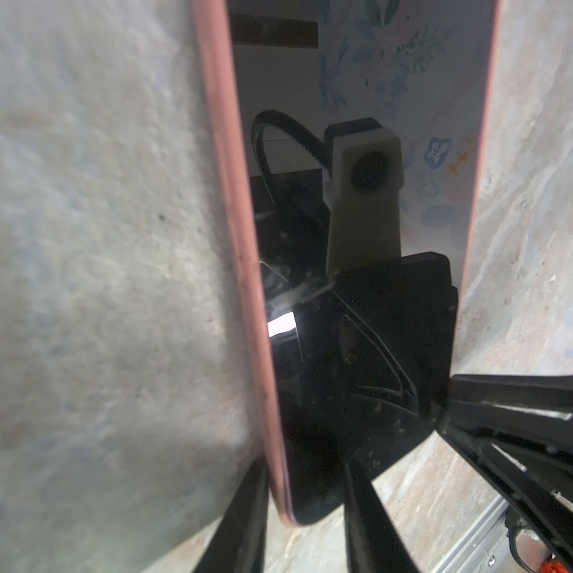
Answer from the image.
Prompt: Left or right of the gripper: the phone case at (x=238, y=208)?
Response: Left, I think.

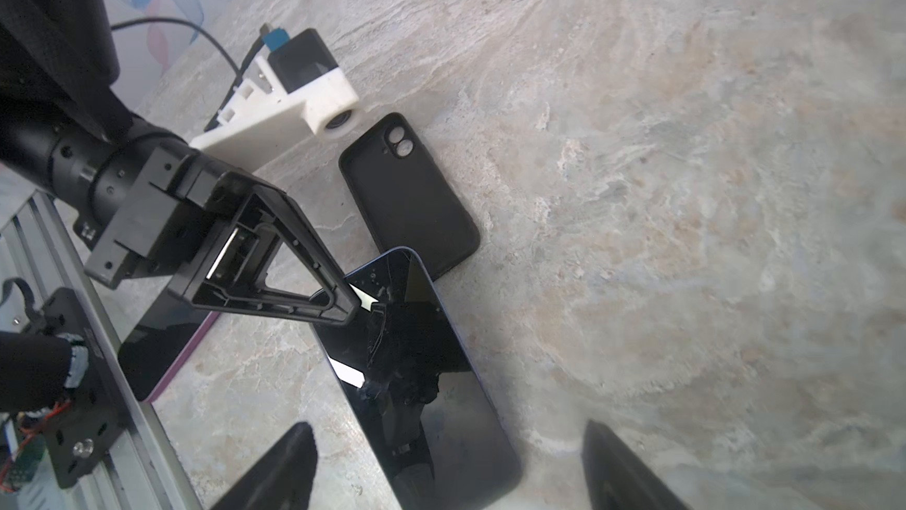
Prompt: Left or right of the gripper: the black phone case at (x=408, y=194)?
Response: Left, I think.

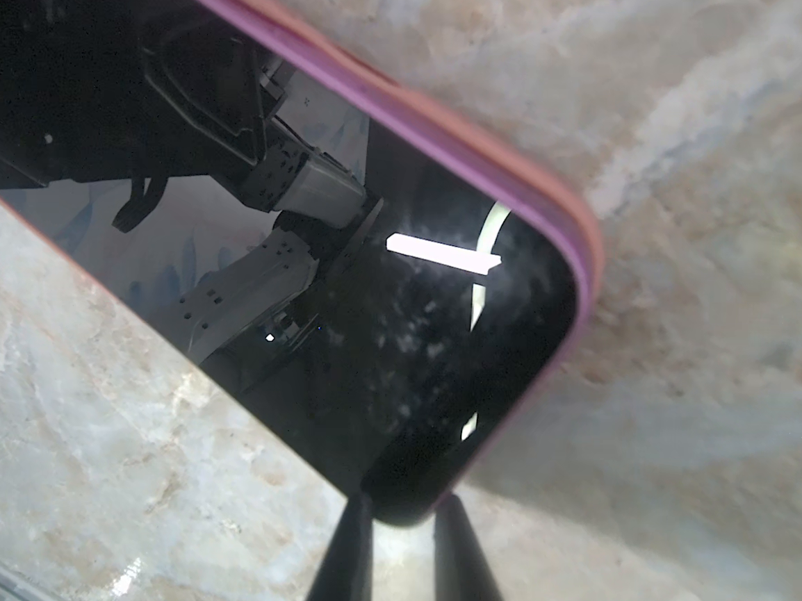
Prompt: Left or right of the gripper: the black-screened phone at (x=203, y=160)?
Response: Left, I think.

